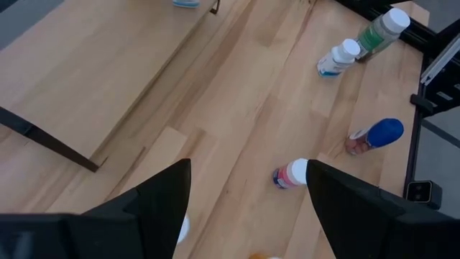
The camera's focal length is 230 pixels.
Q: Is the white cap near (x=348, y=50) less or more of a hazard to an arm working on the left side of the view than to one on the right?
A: Less.
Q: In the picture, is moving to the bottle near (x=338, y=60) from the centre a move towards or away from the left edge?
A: Away from.
